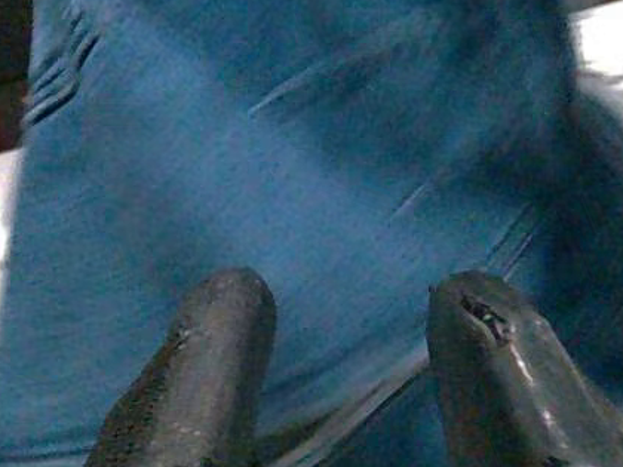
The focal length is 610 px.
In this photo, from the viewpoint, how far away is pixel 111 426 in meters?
0.063

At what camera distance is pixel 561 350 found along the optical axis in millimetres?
71

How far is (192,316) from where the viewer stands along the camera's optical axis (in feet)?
0.259

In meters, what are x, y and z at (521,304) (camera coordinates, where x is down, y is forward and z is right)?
(0.009, 0.079, 0.028)

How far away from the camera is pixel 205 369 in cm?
6.8

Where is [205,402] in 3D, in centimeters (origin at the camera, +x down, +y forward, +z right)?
(1.8, 6.4, -1.1)

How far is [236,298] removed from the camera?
86mm

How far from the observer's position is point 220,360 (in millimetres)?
70

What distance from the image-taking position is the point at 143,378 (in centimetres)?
6.8

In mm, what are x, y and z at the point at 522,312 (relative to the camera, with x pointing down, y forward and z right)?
(10, 77, 27)

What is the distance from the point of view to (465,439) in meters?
0.078

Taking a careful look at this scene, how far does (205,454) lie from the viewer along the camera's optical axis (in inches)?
2.34
